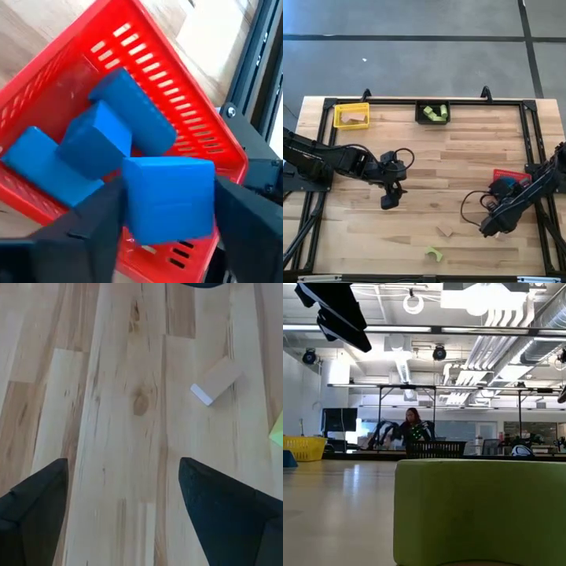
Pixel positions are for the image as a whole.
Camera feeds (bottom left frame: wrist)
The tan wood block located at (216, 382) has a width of 0.029 meters.
